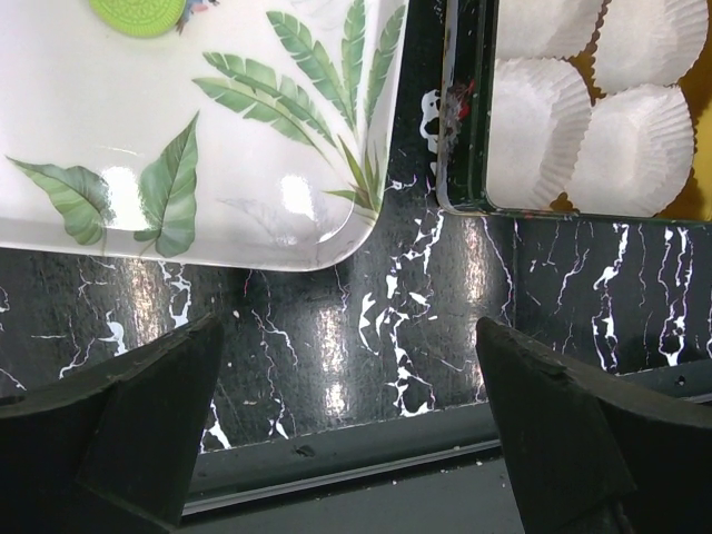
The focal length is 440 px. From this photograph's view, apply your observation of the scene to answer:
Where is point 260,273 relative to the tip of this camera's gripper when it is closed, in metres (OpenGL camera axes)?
(-0.053, 0.018, -0.098)

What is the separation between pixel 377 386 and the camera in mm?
274

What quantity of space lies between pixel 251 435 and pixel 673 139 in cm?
32.7

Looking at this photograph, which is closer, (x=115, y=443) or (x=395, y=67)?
(x=115, y=443)

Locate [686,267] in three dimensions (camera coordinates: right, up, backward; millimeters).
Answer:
(247, 3, -321)

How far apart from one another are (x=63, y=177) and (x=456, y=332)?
236 mm

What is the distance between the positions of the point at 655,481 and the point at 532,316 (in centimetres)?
24.2

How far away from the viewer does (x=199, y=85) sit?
0.220 metres

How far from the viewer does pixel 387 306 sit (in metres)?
0.268

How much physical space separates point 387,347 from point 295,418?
71 mm

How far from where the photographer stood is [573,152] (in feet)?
0.833

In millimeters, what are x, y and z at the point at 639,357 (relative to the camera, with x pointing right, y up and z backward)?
(211, -65, -322)

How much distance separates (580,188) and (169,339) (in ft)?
0.850

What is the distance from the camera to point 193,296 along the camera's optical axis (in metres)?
0.240

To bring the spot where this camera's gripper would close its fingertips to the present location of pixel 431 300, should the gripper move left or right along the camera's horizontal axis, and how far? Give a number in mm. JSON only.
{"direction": "right", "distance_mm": 48}

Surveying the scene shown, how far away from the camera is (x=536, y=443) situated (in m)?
0.104

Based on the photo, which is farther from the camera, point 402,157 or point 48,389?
point 402,157

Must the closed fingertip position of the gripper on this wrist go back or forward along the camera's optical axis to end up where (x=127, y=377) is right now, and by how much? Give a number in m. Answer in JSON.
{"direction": "back", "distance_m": 0.062}

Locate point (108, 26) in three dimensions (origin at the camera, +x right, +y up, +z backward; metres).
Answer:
(-0.119, 0.117, -0.205)

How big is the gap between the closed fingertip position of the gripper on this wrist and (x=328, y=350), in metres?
0.118

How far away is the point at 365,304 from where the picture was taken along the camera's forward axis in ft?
0.868

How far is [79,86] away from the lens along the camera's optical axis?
0.206 meters

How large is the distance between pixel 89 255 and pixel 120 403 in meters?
0.174

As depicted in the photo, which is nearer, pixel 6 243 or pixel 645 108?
pixel 6 243

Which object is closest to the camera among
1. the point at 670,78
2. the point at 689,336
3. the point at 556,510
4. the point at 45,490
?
the point at 45,490

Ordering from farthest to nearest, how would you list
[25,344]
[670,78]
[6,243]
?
1. [670,78]
2. [25,344]
3. [6,243]

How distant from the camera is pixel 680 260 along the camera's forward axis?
12.53 inches
